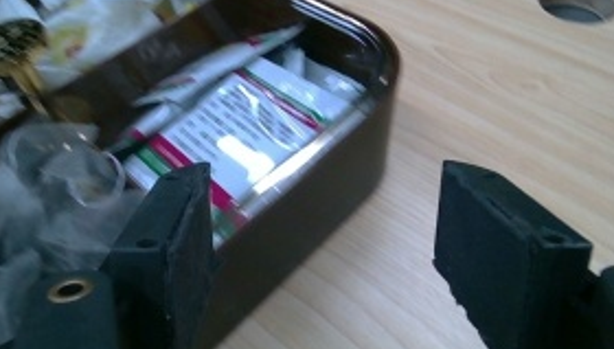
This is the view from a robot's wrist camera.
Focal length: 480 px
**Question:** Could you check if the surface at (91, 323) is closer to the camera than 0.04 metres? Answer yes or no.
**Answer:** No

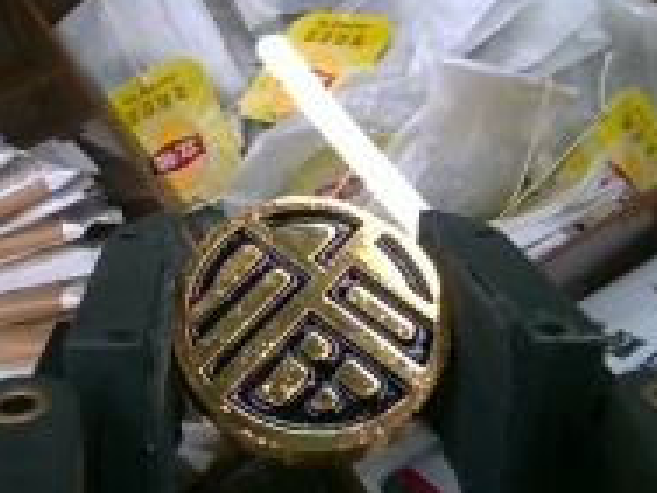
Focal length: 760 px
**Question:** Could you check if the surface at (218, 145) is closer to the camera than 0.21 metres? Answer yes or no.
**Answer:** Yes

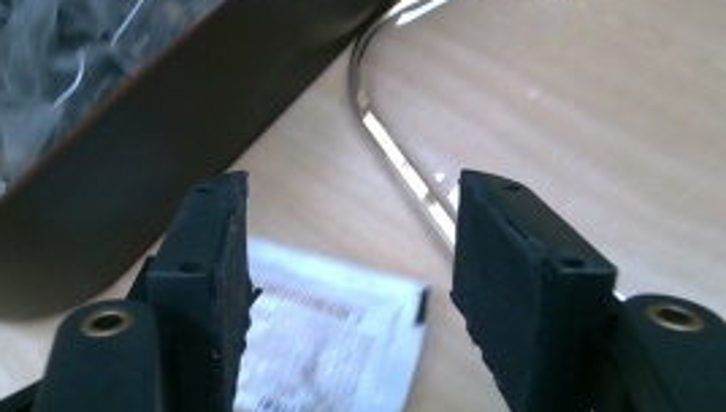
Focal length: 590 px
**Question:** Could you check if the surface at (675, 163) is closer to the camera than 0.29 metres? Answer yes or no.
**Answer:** Yes

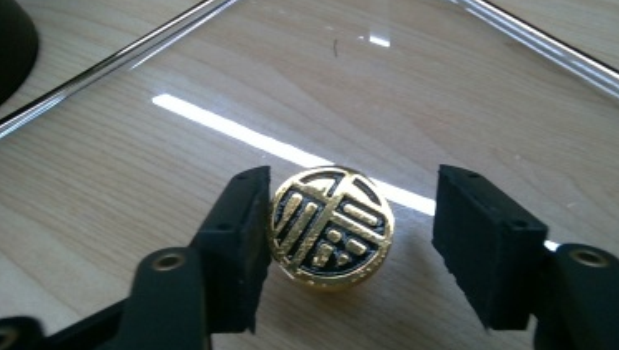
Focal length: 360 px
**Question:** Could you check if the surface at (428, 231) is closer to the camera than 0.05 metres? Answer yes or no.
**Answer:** No

